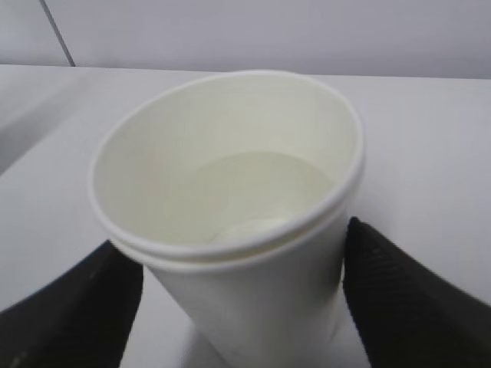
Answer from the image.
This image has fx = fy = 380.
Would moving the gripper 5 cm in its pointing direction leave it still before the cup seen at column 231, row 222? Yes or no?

no

